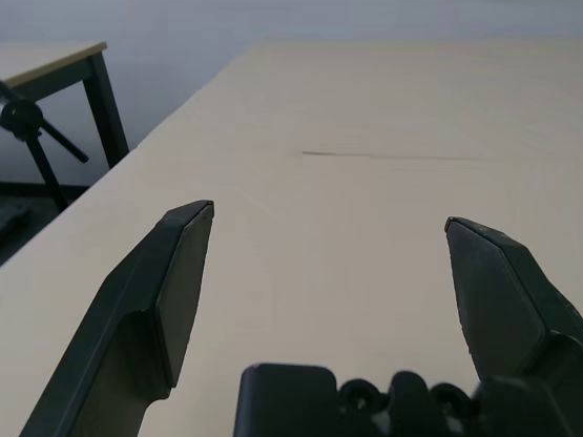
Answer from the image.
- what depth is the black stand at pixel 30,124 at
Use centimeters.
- 58.8 centimeters.
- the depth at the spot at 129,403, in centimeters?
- 8.0 centimeters.
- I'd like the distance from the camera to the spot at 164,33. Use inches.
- 44.4 inches.
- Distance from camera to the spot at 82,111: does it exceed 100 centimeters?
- Yes.
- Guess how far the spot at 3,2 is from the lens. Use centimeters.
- 119.7 centimeters.
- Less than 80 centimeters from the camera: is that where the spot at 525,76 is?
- Yes.
